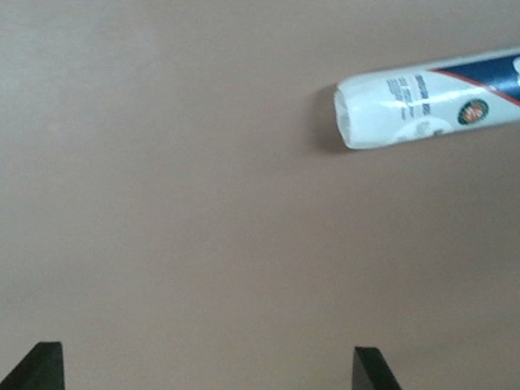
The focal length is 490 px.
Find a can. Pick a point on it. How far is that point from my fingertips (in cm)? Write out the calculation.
Where the fingertips would meet: pixel (209, 373), depth ~ 16.4 cm
Can: pixel (519, 84), depth ~ 46.3 cm
Forward = object depth - fingertip depth = 46.3 - 16.4 = 29.9 cm
Right of the fingertips ~ 27.5 cm
Down from the fingertips ~ -16.1 cm
Distance = sqrt(forward**2 + right**2 + down**2) = sqrt(29.9**2 + 27.5**2 + (-16.1)**2) = 43.7 cm
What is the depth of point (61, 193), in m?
0.553
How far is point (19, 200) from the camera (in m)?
0.554
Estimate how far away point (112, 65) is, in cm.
51.6
